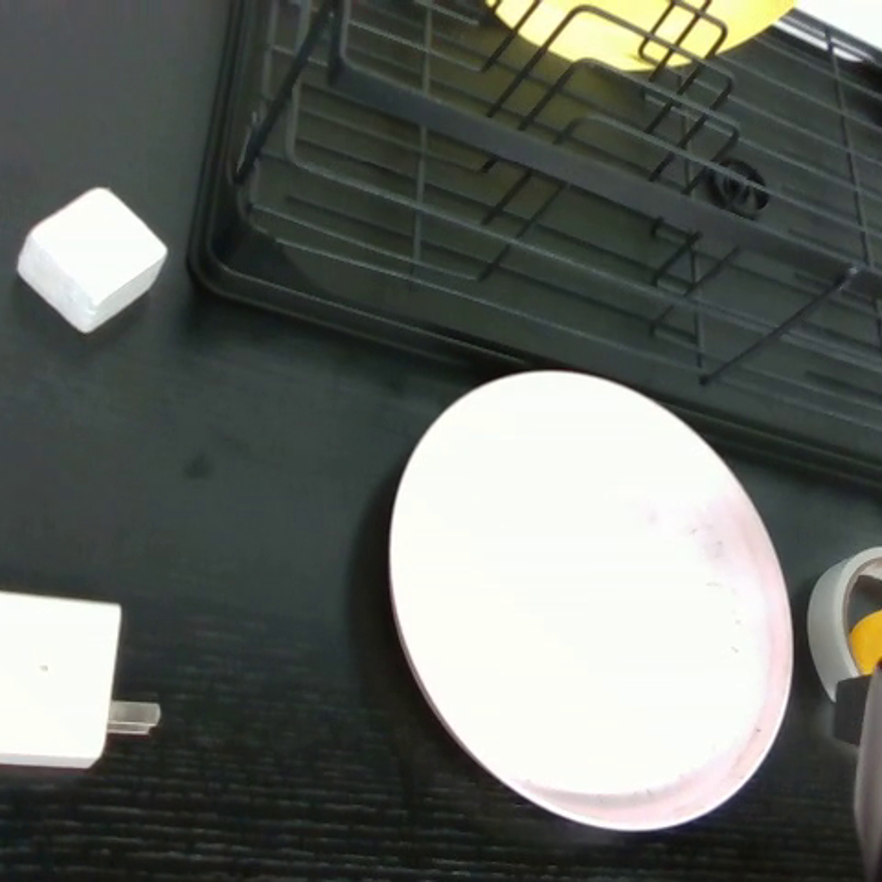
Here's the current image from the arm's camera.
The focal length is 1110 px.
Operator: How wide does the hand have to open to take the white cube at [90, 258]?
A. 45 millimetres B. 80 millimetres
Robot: A.
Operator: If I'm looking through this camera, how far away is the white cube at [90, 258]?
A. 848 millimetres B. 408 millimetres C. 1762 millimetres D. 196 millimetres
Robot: B.
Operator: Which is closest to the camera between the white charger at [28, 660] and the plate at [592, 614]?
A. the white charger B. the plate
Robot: A.
